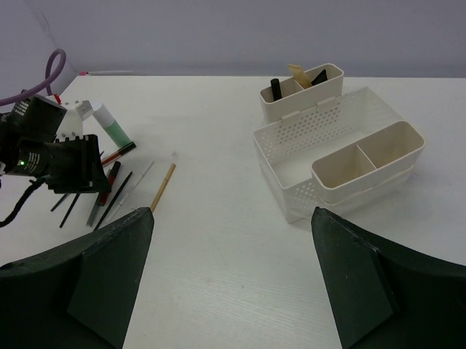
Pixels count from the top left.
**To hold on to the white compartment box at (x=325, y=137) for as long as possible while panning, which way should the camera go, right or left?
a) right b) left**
a

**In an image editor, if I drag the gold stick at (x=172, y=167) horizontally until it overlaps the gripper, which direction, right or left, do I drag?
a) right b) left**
a

